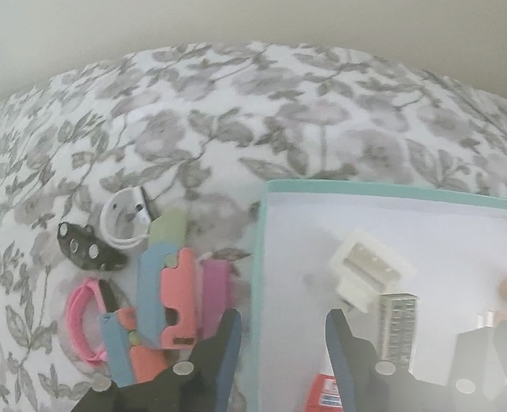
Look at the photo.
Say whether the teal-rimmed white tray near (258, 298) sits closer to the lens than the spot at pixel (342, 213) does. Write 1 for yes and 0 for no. 1
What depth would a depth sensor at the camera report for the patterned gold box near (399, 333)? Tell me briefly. Around 12.6cm.
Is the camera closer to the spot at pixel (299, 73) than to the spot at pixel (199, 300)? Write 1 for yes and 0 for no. 0
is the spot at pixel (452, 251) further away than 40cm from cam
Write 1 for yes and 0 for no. 0
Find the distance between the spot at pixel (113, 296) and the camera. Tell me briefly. The camera is 18.7cm from the spot at pixel (113, 296).
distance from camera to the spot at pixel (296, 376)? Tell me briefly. About 14.9cm.
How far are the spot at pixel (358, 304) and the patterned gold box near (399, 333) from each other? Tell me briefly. About 3.1cm apart.
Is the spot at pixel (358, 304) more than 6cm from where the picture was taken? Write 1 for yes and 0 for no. 1
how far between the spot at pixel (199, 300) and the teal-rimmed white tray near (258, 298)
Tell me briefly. roughly 4.8cm
